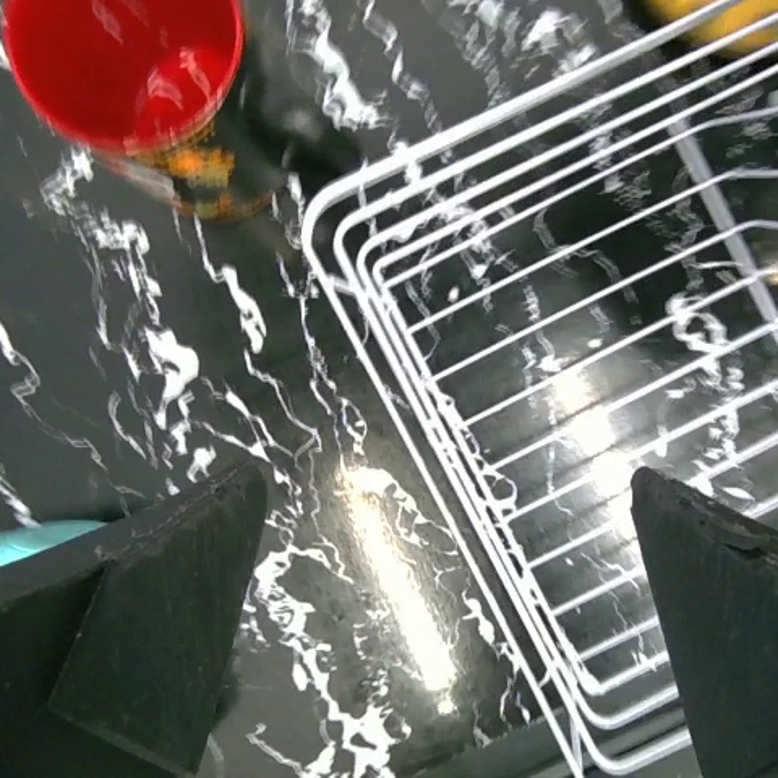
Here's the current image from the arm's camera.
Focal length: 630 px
With respect to the fingers, the red mug at (125, 65) is located on the left.
Depth-wise, along the approach, the red mug at (125, 65) lies in front of the fingers by 0.271 m.
